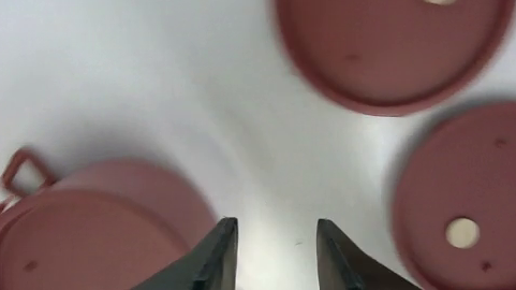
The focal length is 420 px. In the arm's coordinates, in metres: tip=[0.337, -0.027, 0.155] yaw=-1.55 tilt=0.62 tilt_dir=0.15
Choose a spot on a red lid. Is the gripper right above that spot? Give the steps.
Red lid: pixel (397, 2)
Where the gripper would land: (298, 149)
Error right in the picture: about 0.060 m
Error up in the picture: about 0.092 m
Picture right, in the arm's axes = (cos(yaw), sin(yaw)) = (cos(-1.55), sin(-1.55)) = (0.021, -1.000)
Picture up, in the arm's axes = (-sin(yaw), cos(yaw)) = (1.000, 0.021)
Move = error right * picture right + error up * picture up = 0.060 * (0.021, -1.000) + 0.092 * (1.000, 0.021) = (0.093, -0.058) m
Target = tip + move = (0.337, -0.027) + (0.093, -0.058) = (0.430, -0.085) m
Distance to move = sqrt(0.093^2 + (-0.058)^2) = 0.110 m
Lined up (within 0.02 m)? 0.110 >= 0.02, so no
